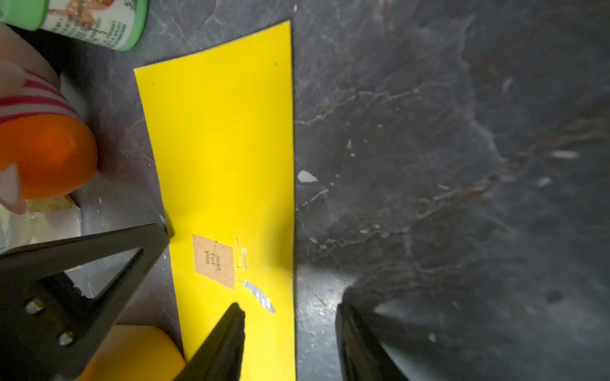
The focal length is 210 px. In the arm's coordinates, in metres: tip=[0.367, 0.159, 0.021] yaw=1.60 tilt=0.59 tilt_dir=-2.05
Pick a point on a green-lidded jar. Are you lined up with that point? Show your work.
Green-lidded jar: pixel (106, 23)
Spot straight below the gripper: (308, 298)
Offset right in the image ≈ -0.114 m
Offset up in the image ≈ 0.129 m
Image right, in the arm's axes = (cos(yaw), sin(yaw)) = (cos(1.60), sin(1.60)) = (-0.029, 1.000)
Image up, in the arm's axes = (-sin(yaw), cos(yaw)) = (-1.000, -0.029)
Move = offset right × image right + offset up × image up = -0.114 × (-0.029, 1.000) + 0.129 × (-1.000, -0.029) = (-0.126, -0.118) m
Goal = tip + move = (0.367, 0.159) + (-0.126, -0.118) = (0.241, 0.041) m
Distance to move = √((-0.126)² + (-0.118)²) = 0.173 m
Lined up (within 0.02 m)? 0.173 ≥ 0.02, so no
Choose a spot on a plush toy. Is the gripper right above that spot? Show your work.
Plush toy: pixel (47, 143)
Spot straight below the gripper: (308, 298)
Offset right in the image ≈ -0.183 m
Offset up in the image ≈ 0.068 m
Image right, in the arm's axes = (cos(yaw), sin(yaw)) = (cos(1.60), sin(1.60)) = (-0.029, 1.000)
Image up, in the arm's axes = (-sin(yaw), cos(yaw)) = (-1.000, -0.029)
Move = offset right × image right + offset up × image up = -0.183 × (-0.029, 1.000) + 0.068 × (-1.000, -0.029) = (-0.063, -0.185) m
Goal = tip + move = (0.367, 0.159) + (-0.063, -0.185) = (0.304, -0.026) m
Distance to move = √((-0.063)² + (-0.185)²) = 0.195 m
Lined up (within 0.02 m)? 0.195 ≥ 0.02, so no
